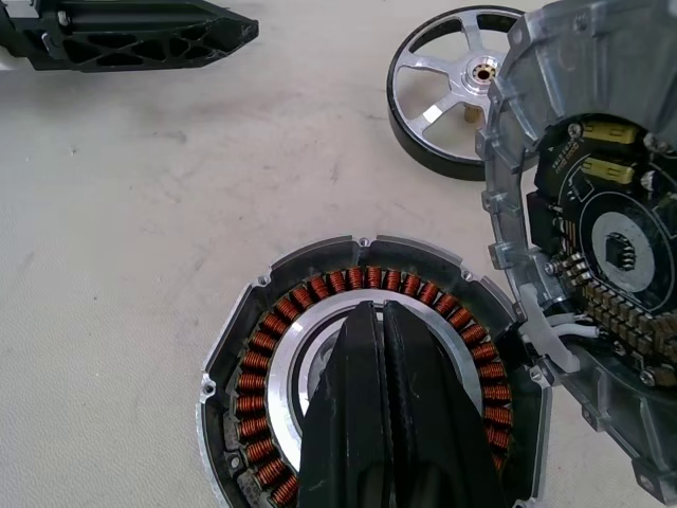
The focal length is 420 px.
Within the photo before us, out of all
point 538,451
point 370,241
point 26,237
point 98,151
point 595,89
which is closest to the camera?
point 595,89

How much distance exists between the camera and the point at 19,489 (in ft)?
0.373

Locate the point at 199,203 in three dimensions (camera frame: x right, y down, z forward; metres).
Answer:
(-0.053, -0.020, 0.166)

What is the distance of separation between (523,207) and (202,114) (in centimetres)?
15.0

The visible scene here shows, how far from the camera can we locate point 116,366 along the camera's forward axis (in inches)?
5.19

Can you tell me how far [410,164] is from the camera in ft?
0.605

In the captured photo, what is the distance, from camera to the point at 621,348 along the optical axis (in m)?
0.083

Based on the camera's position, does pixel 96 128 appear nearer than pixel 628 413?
No

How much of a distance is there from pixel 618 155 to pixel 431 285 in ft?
0.222

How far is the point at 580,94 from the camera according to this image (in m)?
0.068

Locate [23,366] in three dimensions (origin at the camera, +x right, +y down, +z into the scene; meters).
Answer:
(-0.097, 0.036, 0.130)

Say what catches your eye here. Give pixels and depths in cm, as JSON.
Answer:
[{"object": "housing", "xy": [266, 369], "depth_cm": 11.4}]

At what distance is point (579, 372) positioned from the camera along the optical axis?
0.094 meters

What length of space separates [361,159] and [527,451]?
0.127 meters

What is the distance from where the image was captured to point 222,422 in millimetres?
107

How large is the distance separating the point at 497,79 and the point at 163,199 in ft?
0.425

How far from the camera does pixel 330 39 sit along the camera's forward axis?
0.777 feet

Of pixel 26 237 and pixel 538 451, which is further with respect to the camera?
pixel 26 237
